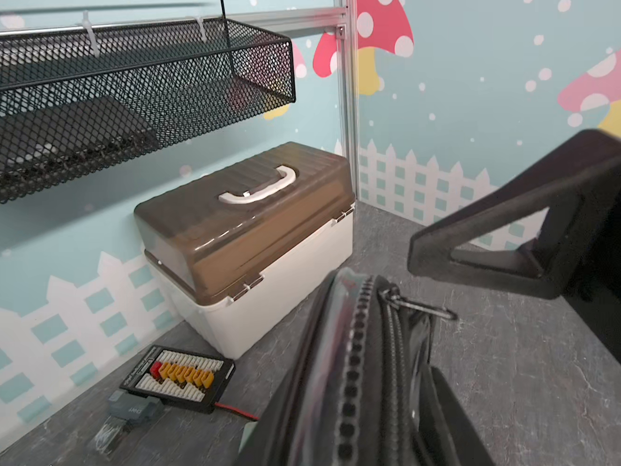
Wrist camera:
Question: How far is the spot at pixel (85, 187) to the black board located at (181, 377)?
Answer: About 28.3 centimetres apart.

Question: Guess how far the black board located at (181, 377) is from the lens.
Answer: The camera is 50.6 centimetres from the black board located at (181, 377).

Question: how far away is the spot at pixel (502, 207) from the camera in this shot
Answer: About 8.9 centimetres from the camera.

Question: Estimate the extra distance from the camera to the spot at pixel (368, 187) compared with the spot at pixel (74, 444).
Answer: By about 40.5 centimetres.

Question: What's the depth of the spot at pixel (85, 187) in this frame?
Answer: The spot at pixel (85, 187) sits about 49.1 centimetres away.

